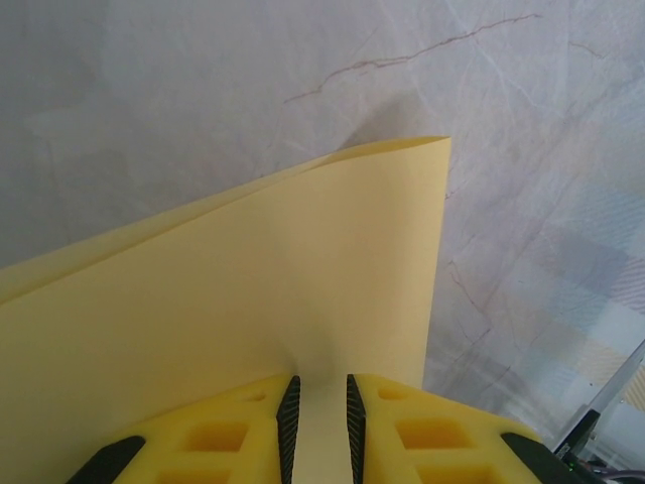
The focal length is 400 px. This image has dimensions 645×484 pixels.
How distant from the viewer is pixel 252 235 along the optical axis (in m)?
0.069

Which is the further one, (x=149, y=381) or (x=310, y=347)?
(x=310, y=347)

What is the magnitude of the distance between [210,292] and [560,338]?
24.4 cm

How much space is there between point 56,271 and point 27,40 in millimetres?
28

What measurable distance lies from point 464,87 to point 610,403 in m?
0.655

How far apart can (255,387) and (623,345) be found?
0.495m

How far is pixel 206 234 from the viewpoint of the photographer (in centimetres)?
6.3

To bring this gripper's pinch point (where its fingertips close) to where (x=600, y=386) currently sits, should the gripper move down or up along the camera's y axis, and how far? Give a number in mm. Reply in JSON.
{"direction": "down", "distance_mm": 130}

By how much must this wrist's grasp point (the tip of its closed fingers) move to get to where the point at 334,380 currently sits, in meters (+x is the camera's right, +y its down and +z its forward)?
(0.004, 0.000, 0.009)

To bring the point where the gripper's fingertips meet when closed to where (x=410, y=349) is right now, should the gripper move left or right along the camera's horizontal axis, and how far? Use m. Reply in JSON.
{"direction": "right", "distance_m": 0.028}

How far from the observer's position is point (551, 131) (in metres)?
0.122

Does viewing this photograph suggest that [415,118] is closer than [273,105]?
No

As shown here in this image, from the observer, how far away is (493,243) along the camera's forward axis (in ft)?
0.420

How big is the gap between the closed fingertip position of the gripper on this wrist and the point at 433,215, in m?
0.051

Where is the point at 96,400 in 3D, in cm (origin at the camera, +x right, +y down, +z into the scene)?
(-3.5, 2.5, 6.3)

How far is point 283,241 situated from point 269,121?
0.87 inches

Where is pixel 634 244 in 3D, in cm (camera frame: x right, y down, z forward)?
(20.9, 0.1, 25.8)

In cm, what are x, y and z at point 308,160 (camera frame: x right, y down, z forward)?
(-0.1, -1.4, 6.9)

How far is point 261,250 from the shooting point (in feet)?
0.233

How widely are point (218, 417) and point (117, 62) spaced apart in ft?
0.186

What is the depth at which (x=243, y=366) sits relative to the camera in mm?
80

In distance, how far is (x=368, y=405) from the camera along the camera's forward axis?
0.234 feet

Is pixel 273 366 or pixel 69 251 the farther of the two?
pixel 273 366

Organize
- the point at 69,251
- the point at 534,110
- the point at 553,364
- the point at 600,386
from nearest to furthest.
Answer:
the point at 69,251, the point at 534,110, the point at 553,364, the point at 600,386

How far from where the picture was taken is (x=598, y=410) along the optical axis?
0.512m

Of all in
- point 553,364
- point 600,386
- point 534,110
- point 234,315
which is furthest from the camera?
point 600,386

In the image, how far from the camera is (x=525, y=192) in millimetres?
127
